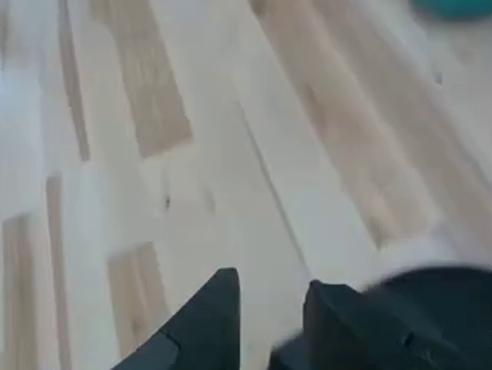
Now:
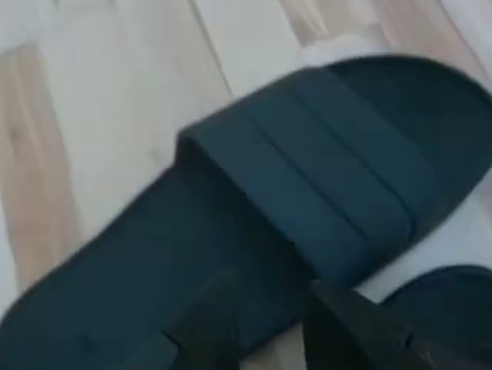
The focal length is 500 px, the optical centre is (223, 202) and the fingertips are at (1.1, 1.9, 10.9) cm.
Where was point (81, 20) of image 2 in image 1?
[188, 223]
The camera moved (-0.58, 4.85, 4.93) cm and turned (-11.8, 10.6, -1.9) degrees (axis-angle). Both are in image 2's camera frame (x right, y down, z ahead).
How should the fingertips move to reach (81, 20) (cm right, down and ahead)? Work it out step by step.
In image 1: (188, 223)
Lens distortion: small
With the camera's turn undone = (188, 223) rotated by (11.8, -10.6, 1.9) degrees = (92, 115)
Shift in y = 115 − 20 = 95 px
Pixels from centre = 115 − 202 = -87 px
Depth = (focal length × move down − pixels from centre × move ahead) / shift = (500 × 4.85 − (-87) × 4.93) / 95 = (2425 − (-428.91)) / 95 = 2853.91 / 95 = 30.0 cm
Right of the camera = (x − centre x) × depth / focal length = (81 − 223) × 30.0 / 500 = -8.5 cm
Down from the camera = (y − centre y) × depth / focal length = (20 − 202) × 30.0 / 500 = -10.9 cm
Offset = (right, down, depth) − fingertips = (-8.5, -10.9, 30.0) − (1.1, 1.9, 10.9) = (-9.6, -12.8, 19.1) cm
Between the fingers? no
